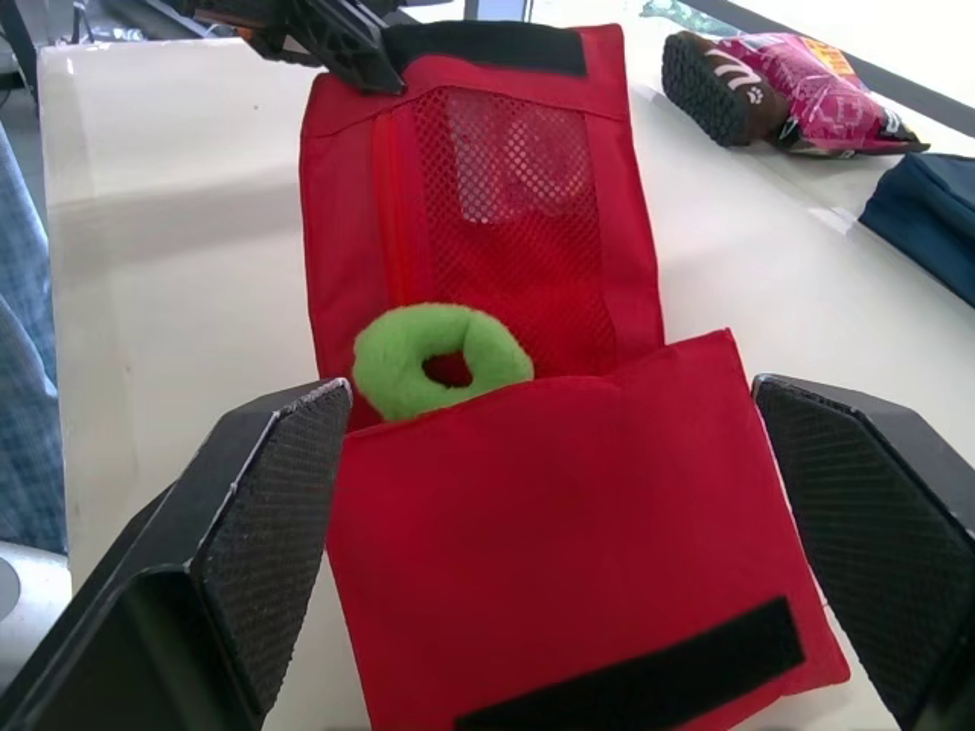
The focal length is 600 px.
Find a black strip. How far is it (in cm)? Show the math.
Pixel: (509, 44)
Edge pixels: (385, 44), (582, 49)
Apparent size = √((582 - 385)² + (49 - 44)²) = 197 px
Physical size ≈ 10.2 cm
Depth = focal length · physical size / apparent size = 600 · 10.2 / 197 = 31.1 cm
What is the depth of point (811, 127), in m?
0.52
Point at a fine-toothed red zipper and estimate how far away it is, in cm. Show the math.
Pixel: (384, 136)
Edge pixels: (381, 115), (400, 305)
Apparent size = √((400 - 381)² + (305 - 115)²) = 191 px
Physical size ≈ 9.1 cm
Depth = focal length · physical size / apparent size = 600 · 9.1 / 191 = 28.6 cm
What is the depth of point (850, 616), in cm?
7.7
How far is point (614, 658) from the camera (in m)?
0.19
